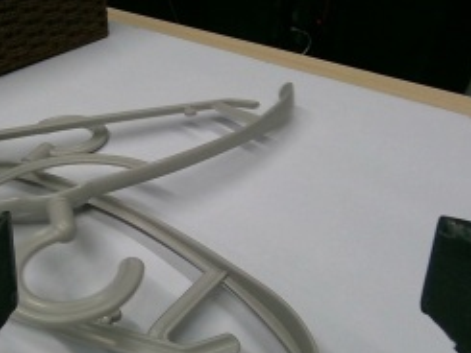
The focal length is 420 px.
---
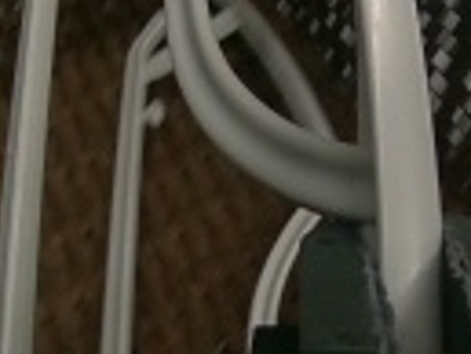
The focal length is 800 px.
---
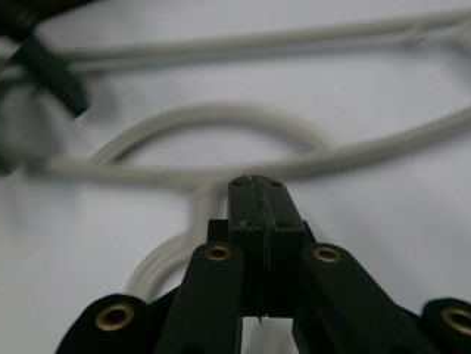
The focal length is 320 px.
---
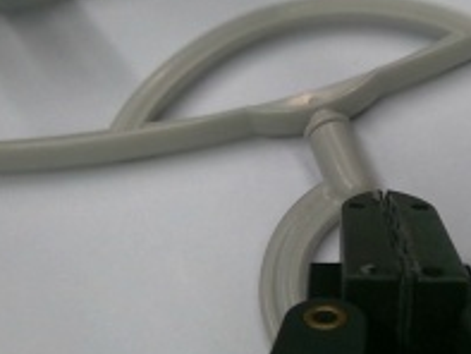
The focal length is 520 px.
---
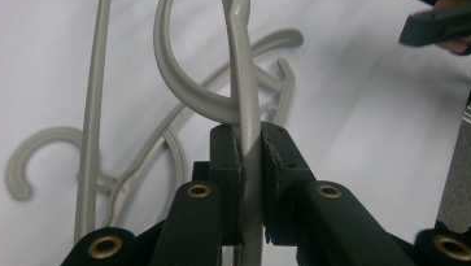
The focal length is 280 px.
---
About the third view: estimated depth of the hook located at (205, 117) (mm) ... 184
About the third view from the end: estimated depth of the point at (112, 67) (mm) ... 217
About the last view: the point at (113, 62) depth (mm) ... 267
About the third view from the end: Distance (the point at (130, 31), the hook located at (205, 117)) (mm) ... 111
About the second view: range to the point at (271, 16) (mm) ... 369
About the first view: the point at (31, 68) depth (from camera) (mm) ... 434
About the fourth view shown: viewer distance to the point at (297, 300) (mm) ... 121
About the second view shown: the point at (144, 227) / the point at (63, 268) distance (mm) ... 35
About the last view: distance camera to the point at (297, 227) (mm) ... 70
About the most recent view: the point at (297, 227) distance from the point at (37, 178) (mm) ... 219
